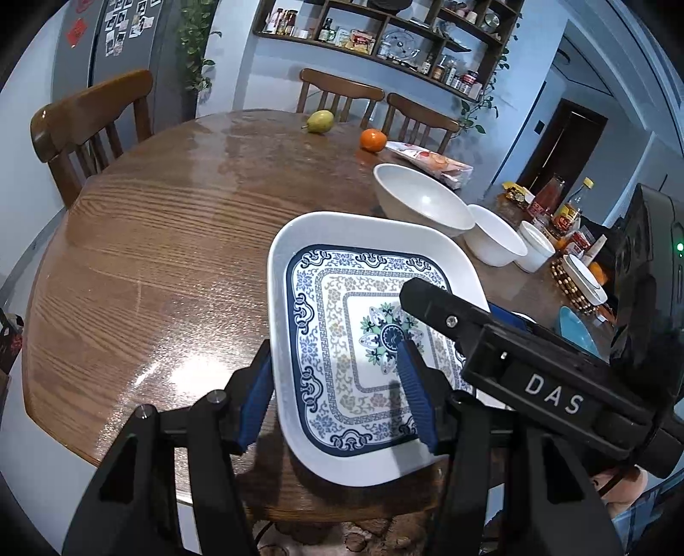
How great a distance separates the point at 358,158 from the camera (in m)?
0.478

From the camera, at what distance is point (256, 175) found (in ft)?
1.049

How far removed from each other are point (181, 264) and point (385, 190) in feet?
0.687

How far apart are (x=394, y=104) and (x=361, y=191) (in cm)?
109.1

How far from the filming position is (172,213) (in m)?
0.224

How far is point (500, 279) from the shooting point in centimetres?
33.1

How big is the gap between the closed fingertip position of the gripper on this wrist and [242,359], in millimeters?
71

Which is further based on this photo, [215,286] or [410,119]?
[410,119]

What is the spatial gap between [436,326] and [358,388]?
0.163ft

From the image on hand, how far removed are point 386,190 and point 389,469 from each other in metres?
0.244

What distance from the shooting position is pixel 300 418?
107mm

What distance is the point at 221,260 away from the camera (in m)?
0.204

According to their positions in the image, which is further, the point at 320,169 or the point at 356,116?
the point at 356,116

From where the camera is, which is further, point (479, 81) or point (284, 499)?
point (479, 81)

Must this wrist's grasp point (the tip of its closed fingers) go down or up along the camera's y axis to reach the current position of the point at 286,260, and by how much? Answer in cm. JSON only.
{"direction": "up", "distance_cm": 4.5}

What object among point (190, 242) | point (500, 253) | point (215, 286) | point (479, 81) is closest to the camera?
point (215, 286)

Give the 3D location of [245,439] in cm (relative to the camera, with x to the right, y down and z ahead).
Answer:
(-3.0, 4.9, 6.6)

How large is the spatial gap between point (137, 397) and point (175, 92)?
4.588ft

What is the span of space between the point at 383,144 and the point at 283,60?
3.729 ft

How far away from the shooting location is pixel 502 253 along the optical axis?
1.004 feet

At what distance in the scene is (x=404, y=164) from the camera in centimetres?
55.2

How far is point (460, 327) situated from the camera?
98 mm

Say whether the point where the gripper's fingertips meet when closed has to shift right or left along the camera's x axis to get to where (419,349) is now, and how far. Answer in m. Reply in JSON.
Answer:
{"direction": "right", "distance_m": 0.045}

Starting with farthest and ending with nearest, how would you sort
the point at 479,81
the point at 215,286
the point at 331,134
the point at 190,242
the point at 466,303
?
the point at 479,81 → the point at 331,134 → the point at 190,242 → the point at 215,286 → the point at 466,303

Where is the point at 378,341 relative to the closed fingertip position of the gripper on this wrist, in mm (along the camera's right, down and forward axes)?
(19, -1, 9)

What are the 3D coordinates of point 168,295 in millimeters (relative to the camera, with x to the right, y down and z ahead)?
(-131, 12, 165)

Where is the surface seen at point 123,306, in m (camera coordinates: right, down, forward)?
(-0.163, 0.021, 0.143)
